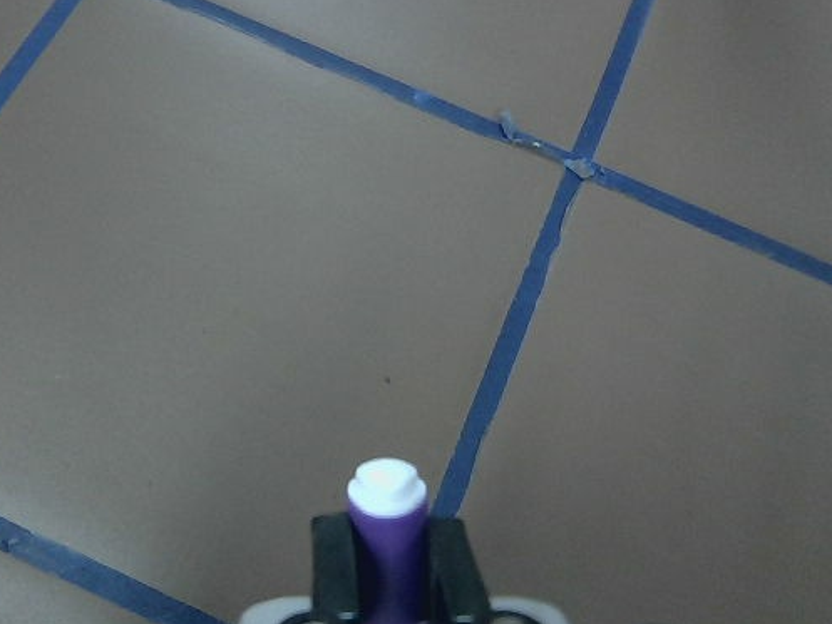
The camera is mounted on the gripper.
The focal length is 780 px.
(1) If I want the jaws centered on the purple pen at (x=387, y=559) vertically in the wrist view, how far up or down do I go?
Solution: Up by 0.012m.
